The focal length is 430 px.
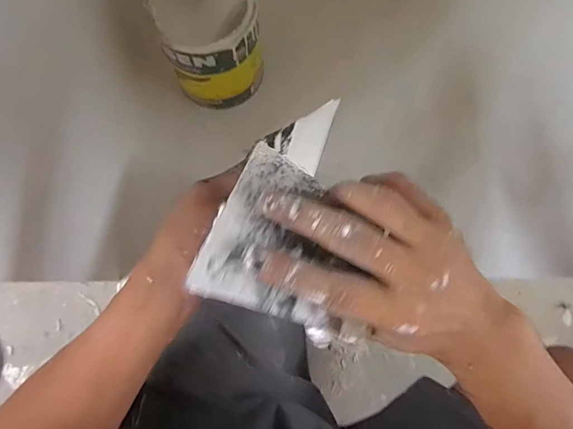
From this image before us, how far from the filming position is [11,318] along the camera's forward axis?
74.1cm

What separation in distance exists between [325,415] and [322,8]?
0.64 metres

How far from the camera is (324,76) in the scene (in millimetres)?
784

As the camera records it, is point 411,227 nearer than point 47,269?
Yes

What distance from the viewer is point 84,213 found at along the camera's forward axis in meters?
0.59

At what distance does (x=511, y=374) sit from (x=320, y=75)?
0.62 m

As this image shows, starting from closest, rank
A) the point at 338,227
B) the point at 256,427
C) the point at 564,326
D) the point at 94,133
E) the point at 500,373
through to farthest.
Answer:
the point at 338,227 < the point at 500,373 < the point at 256,427 < the point at 94,133 < the point at 564,326

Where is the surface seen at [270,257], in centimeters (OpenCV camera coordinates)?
(-0.8, 2.1, 22.4)

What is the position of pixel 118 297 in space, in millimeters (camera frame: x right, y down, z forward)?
(-149, 72, 388)

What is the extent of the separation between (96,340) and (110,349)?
16 millimetres

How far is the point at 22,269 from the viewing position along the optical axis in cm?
46.1

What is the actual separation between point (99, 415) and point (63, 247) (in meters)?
0.24

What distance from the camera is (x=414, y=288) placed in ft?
0.77

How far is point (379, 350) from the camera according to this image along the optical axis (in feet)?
2.43

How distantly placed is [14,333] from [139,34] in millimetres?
536

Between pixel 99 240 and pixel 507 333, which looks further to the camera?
pixel 99 240

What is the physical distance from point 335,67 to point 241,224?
2.009 ft

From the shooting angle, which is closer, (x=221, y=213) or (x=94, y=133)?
(x=221, y=213)

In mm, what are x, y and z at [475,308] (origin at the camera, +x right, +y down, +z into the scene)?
(118, 58, 276)

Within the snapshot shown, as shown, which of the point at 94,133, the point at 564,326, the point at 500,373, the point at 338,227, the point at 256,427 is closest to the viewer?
the point at 338,227

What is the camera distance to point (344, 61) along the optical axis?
2.515 ft

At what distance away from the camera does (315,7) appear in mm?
739

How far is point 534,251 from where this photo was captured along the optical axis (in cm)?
47.7
